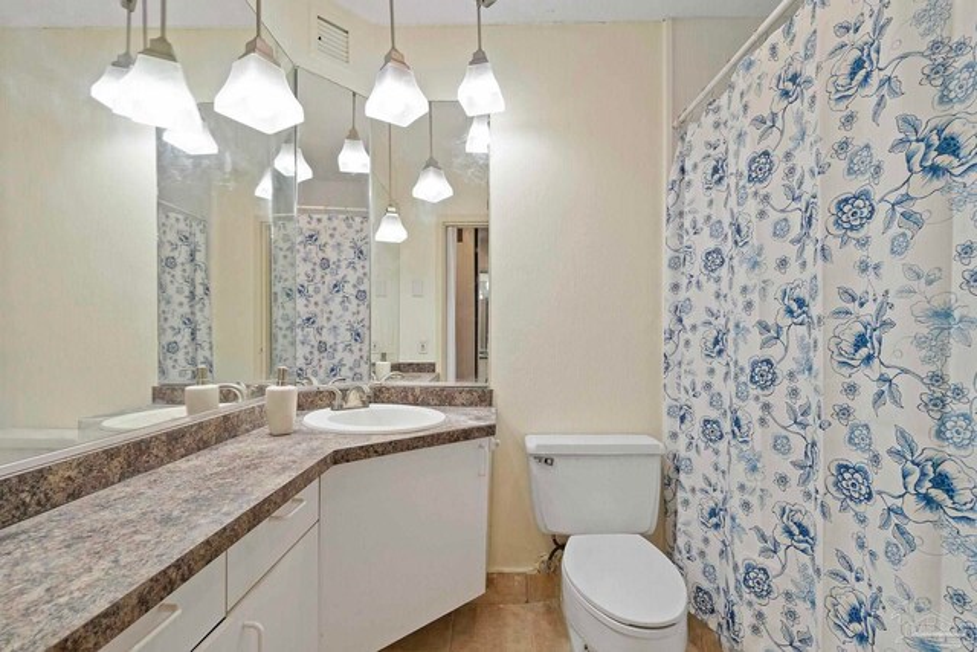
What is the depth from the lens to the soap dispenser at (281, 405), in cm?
125.3
